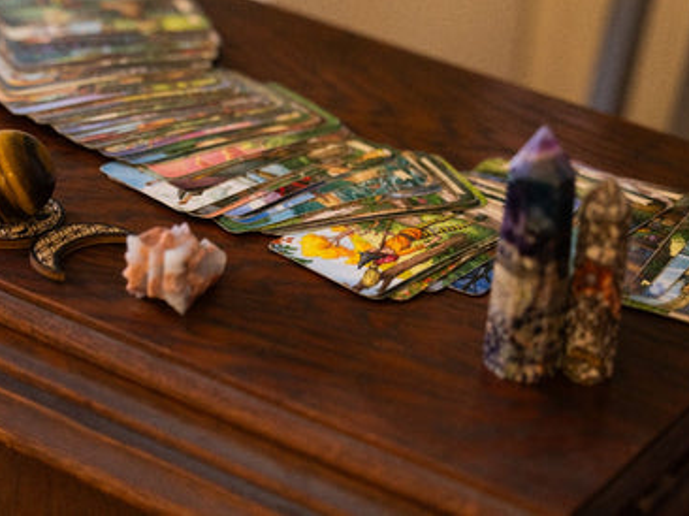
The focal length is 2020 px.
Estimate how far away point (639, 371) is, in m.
0.831
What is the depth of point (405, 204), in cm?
93.0
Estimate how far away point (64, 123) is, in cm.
98.8
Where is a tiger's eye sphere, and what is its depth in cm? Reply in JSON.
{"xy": [8, 176], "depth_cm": 88.0}
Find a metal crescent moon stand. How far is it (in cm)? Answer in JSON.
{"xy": [10, 234], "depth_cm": 89.3}
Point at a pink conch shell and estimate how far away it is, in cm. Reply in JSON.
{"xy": [172, 266], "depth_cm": 84.1}
